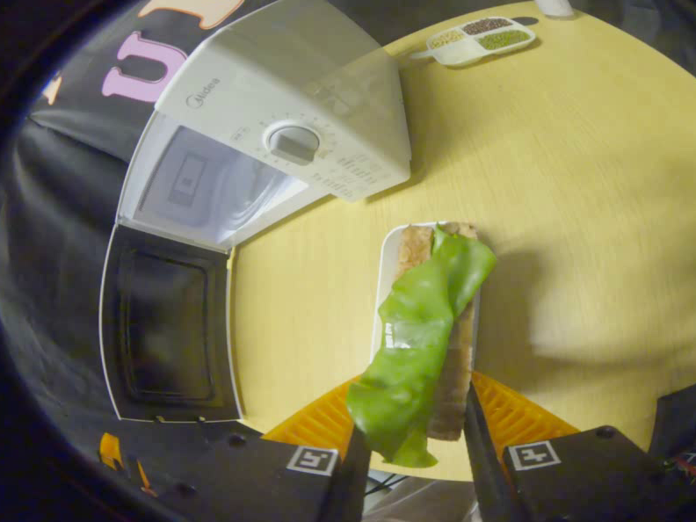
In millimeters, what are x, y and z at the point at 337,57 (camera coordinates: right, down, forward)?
(-25, -221, 206)

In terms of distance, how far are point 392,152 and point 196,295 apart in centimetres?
41.9

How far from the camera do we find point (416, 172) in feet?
0.938

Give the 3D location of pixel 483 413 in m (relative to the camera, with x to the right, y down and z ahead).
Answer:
(0.051, 0.071, 0.089)

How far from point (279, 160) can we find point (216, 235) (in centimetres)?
33.8

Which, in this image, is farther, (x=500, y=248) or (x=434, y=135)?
(x=434, y=135)

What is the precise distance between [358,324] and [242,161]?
46.3 cm

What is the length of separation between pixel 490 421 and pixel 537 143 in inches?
10.14

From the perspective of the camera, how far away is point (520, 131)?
0.688ft

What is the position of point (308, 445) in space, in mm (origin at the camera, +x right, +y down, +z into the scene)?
(-19, 72, 78)

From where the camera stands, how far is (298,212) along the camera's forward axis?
42.1 cm

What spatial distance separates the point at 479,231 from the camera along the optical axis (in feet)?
0.731

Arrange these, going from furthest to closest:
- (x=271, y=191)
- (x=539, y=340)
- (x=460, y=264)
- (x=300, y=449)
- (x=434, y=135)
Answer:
(x=271, y=191) → (x=434, y=135) → (x=539, y=340) → (x=460, y=264) → (x=300, y=449)

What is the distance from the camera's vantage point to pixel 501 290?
19.9cm

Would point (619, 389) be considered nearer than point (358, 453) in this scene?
No

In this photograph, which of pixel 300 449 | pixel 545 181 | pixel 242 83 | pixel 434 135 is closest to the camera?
pixel 300 449

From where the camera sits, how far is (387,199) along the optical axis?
0.997 ft

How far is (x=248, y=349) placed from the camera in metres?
0.449

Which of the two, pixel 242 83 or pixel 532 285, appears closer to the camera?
pixel 242 83

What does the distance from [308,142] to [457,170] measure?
0.148 metres

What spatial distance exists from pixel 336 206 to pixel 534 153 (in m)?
0.248

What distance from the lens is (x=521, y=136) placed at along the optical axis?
0.684 feet

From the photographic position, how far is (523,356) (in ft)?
0.567
